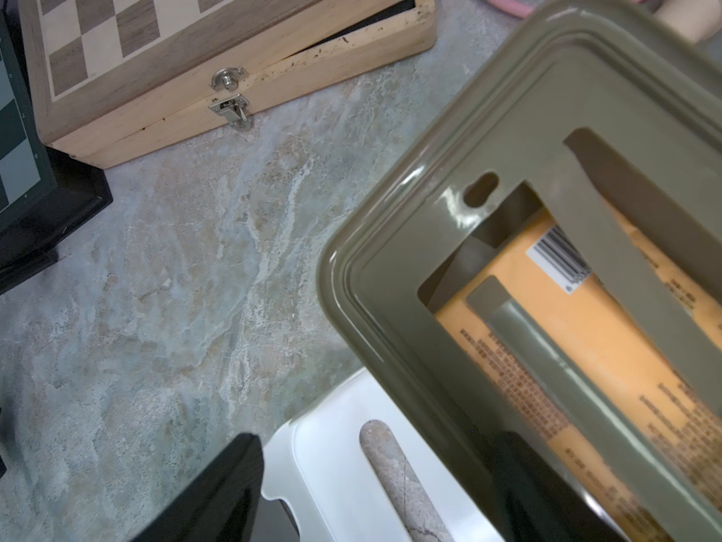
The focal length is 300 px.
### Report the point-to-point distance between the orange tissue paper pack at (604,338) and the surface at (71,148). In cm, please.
around 33.1cm

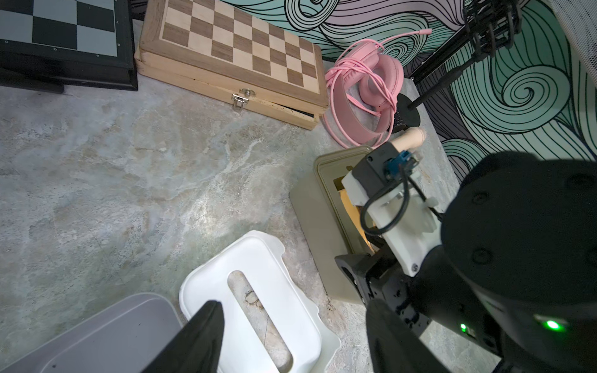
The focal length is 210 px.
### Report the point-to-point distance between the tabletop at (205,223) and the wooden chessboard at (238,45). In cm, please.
around 26.2cm

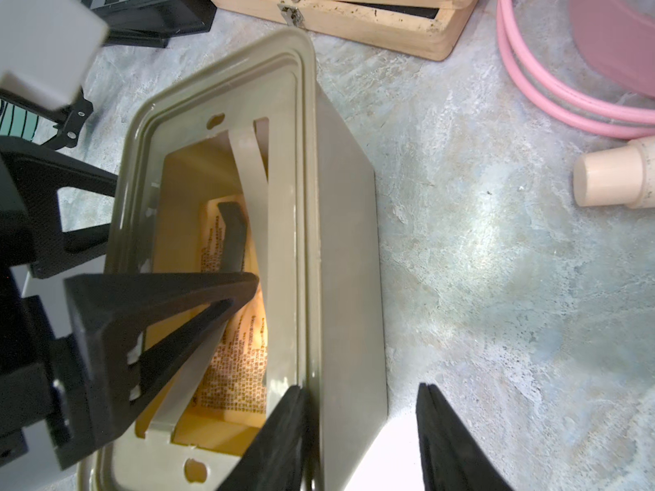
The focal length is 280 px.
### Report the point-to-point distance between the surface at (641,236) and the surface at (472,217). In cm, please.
around 7.6cm

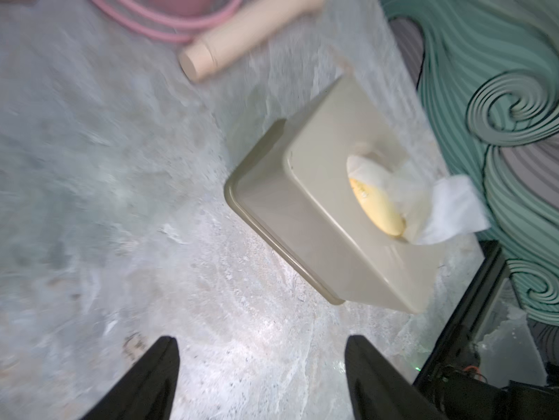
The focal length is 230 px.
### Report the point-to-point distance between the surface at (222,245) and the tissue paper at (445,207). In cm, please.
around 18.4cm

